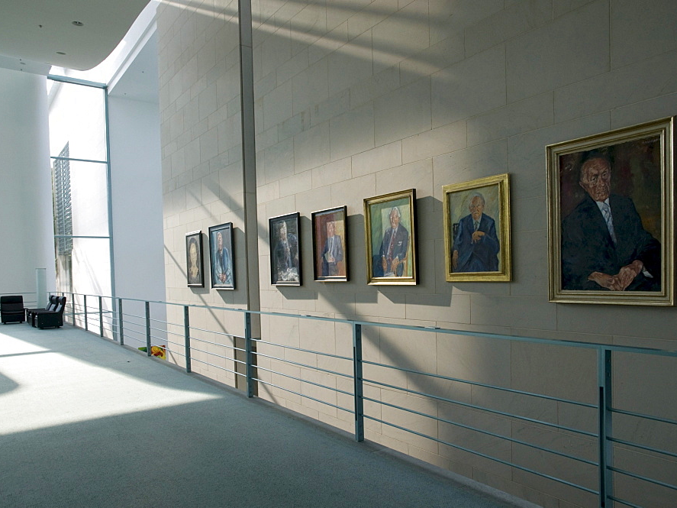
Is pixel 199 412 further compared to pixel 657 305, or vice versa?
pixel 199 412

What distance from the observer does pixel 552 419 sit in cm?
460

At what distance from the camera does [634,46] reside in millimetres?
3876

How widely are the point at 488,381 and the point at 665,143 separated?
2.59 meters

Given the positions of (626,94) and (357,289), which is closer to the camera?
(626,94)

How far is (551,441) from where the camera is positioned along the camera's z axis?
15.1 ft

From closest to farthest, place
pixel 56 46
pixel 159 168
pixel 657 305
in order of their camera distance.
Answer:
pixel 657 305 → pixel 56 46 → pixel 159 168

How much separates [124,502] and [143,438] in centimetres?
141

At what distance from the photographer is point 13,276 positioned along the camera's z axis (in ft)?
57.1

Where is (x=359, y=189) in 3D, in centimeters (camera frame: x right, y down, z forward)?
(25, -80, 664)

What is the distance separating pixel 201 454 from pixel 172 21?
419 inches

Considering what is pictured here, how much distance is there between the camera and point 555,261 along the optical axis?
439 centimetres

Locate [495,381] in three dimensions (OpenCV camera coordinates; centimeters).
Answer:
(148, 120, 505)

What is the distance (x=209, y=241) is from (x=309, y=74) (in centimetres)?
440

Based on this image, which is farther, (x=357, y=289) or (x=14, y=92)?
(x=14, y=92)

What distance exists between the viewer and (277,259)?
8.42m

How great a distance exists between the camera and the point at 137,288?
2135cm

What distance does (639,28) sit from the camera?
12.6 ft

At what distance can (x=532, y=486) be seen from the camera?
15.6 feet

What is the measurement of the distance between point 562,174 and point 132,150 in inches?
772

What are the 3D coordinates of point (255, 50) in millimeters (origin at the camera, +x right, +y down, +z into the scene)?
(-1356, -3313, 8838)

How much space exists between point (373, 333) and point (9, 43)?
10.1m

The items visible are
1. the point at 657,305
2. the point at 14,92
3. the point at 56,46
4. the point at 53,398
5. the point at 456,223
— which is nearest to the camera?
the point at 657,305
